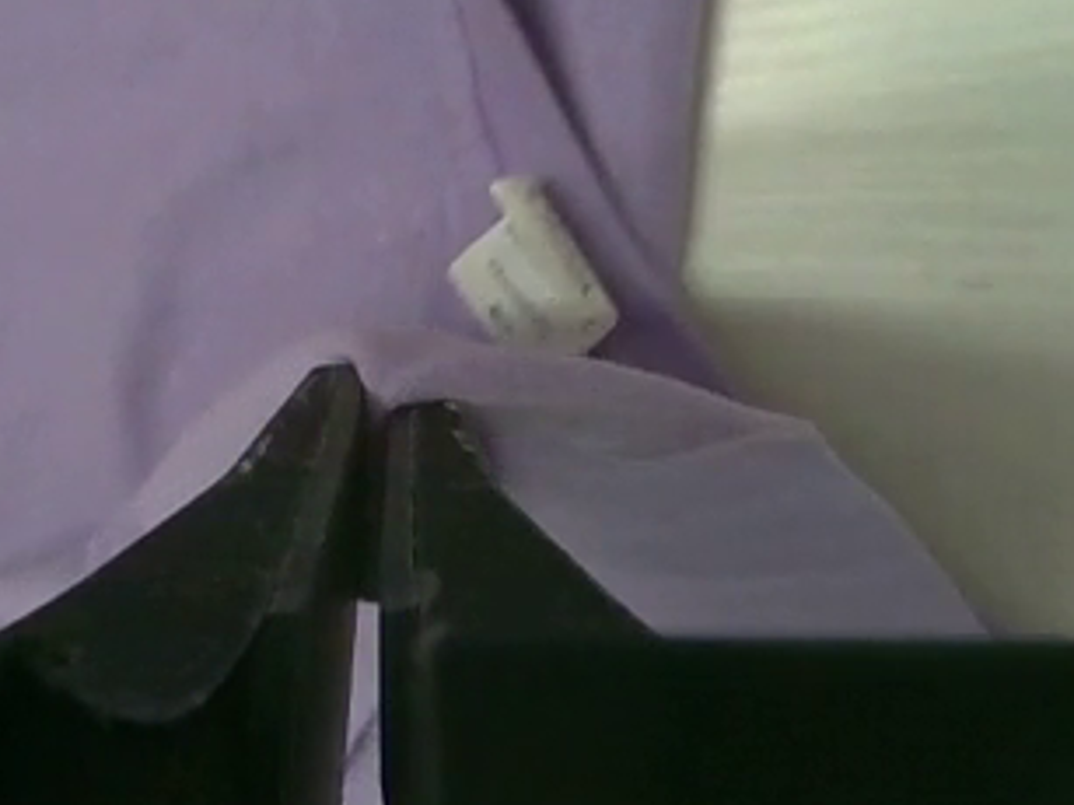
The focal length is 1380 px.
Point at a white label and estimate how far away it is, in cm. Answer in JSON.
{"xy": [530, 274], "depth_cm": 21.2}
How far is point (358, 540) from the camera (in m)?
0.126
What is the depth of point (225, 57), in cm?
24.3
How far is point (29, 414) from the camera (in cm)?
28.6
